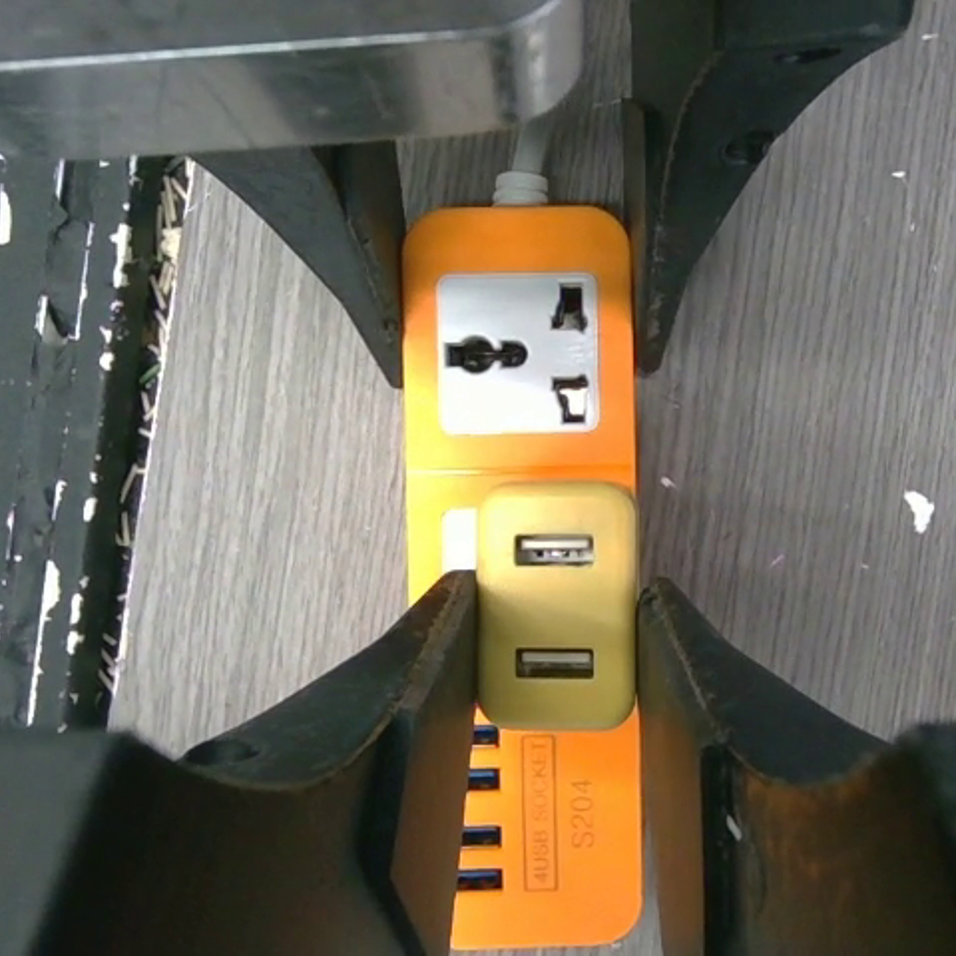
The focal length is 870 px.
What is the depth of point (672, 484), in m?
0.212
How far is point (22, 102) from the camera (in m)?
0.062
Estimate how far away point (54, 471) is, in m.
0.211
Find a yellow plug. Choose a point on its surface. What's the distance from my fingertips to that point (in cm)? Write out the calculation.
Where the fingertips would meet: pixel (553, 593), depth ≈ 14.9 cm
Yellow plug: pixel (554, 526), depth ≈ 13.8 cm
Ahead = object depth − fingertip depth = 13.8 − 14.9 = -1.1 cm
Right of the fingertips ≈ 0.0 cm
Down from the fingertips ≈ -1.2 cm
Distance = √(ahead² + right² + down²) = √((-1.1)² + 0.0² + (-1.2)²) = 1.6 cm
